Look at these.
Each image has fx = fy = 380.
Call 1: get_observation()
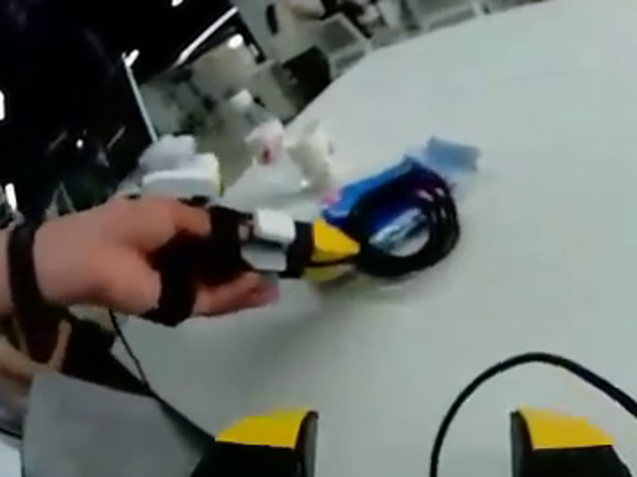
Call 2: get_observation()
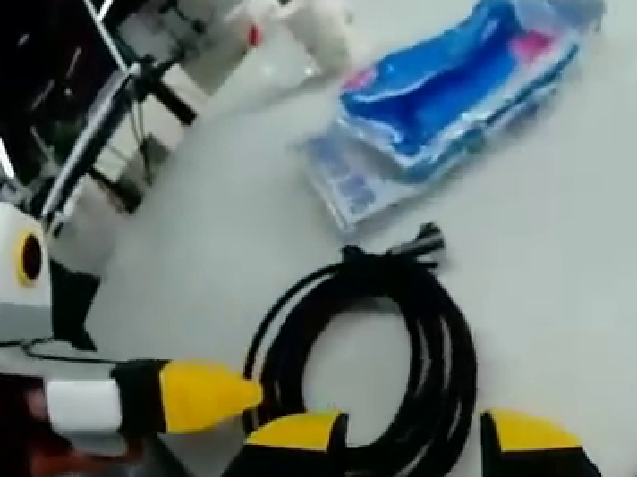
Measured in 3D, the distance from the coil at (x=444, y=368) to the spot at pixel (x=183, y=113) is 73 cm.
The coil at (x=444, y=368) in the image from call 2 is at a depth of 13 cm.
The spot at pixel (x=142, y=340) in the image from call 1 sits 55 cm from the camera.
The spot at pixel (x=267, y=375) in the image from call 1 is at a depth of 33 cm.
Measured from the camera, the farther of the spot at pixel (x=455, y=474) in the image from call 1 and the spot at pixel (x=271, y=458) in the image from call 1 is the spot at pixel (x=455, y=474) in the image from call 1.
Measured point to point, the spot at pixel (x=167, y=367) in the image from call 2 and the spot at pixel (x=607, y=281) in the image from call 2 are 18 cm apart.
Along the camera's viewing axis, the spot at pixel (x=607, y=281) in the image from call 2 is 11 cm out.
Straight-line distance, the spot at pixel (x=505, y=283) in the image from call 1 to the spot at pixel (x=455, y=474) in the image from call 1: 14 cm.
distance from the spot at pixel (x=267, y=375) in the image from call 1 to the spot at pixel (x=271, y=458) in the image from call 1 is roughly 27 cm
